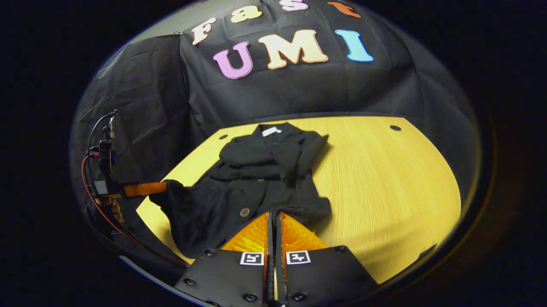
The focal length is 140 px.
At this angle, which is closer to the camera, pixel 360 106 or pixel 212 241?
pixel 212 241

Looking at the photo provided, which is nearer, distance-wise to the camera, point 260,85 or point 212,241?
point 212,241

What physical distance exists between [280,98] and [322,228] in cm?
82.9

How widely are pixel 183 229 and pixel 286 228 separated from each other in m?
0.233

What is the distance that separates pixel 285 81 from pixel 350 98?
0.401 m

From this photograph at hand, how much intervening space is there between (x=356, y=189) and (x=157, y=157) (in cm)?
110.8

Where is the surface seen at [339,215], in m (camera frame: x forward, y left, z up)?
(0.219, -0.126, -0.100)

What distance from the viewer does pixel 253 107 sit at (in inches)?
34.19

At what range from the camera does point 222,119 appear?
3.246ft

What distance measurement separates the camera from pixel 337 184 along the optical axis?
0.925 ft

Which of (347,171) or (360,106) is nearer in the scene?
(347,171)

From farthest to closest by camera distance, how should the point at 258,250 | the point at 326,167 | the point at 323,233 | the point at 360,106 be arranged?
the point at 360,106, the point at 326,167, the point at 323,233, the point at 258,250

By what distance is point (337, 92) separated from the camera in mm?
643

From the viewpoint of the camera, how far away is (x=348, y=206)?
22.9cm

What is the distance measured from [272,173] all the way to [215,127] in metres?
0.934

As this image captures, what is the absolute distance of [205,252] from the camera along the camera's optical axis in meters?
0.066

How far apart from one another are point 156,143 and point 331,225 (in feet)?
3.611

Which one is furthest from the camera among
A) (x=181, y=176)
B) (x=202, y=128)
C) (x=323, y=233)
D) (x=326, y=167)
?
(x=202, y=128)

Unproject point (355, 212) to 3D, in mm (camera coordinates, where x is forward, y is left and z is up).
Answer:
(211, -156, -96)

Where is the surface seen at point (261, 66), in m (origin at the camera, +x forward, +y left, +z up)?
(0.638, 0.055, 0.685)

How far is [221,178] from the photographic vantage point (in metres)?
0.372

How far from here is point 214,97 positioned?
861 mm

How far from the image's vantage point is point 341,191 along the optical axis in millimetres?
263
